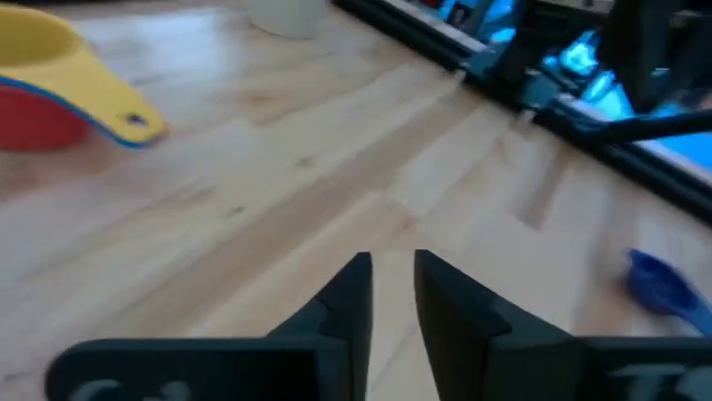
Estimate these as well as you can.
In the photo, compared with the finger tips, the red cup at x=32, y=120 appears higher.
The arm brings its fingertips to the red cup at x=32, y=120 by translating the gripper 212 mm to the left, 29 mm up and 127 mm forward.
